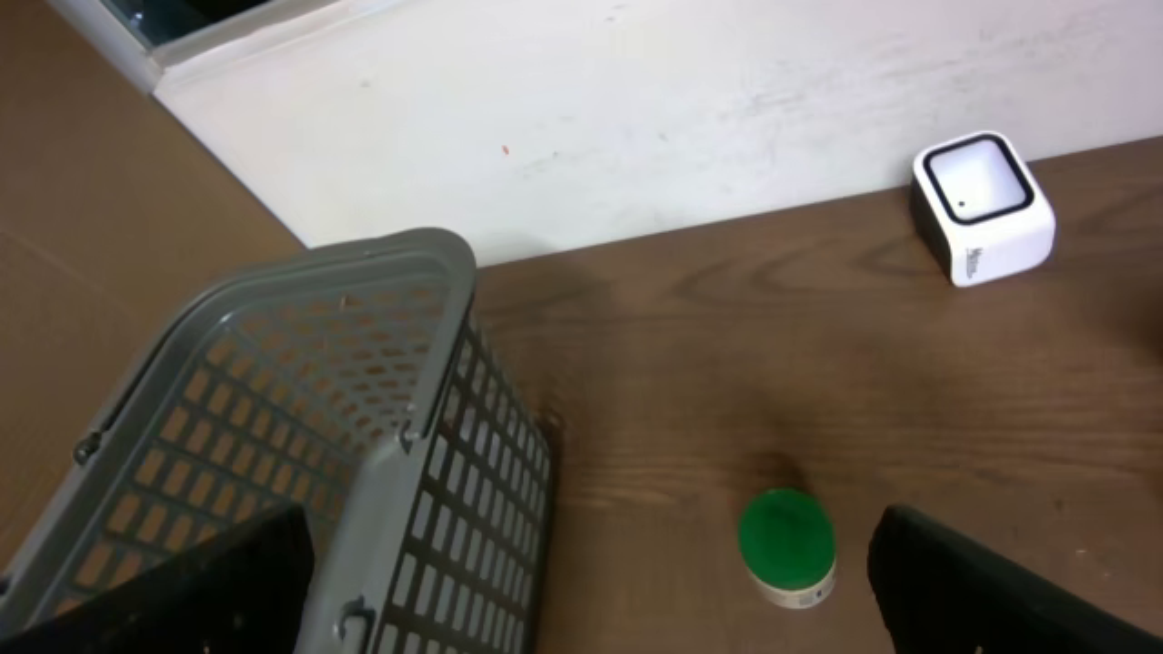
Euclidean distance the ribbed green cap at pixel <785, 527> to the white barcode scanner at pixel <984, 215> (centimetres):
35
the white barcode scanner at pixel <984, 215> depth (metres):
0.53
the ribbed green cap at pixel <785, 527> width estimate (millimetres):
62
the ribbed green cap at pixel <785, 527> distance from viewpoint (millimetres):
414
